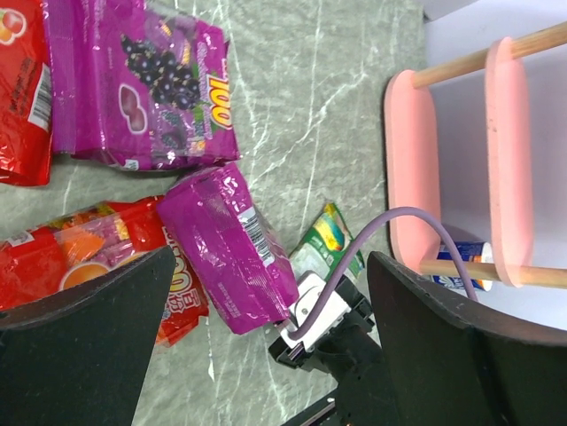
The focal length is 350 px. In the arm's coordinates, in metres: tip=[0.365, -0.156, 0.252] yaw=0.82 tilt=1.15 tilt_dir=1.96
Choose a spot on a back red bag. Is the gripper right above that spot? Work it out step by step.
Back red bag: at (24, 70)
Where the gripper would land: (125, 251)
Offset right in the picture ≈ -0.078 m
Offset up in the picture ≈ 0.126 m
Picture right, in the arm's axes = (cos(yaw), sin(yaw)) = (cos(0.82), sin(0.82)) = (0.682, 0.731)
Picture up, in the arm's axes = (-sin(yaw), cos(yaw)) = (-0.731, 0.682)
Move = offset right · picture right + offset up · picture up = -0.078 · (0.682, 0.731) + 0.126 · (-0.731, 0.682) = (-0.145, 0.029) m
Goal = tip + move = (0.365, -0.156) + (-0.145, 0.029) = (0.220, -0.127) m
Distance to move = √((-0.145)² + 0.029²) = 0.148 m
Lined up (within 0.02 m)? 0.148 ≥ 0.02, so no
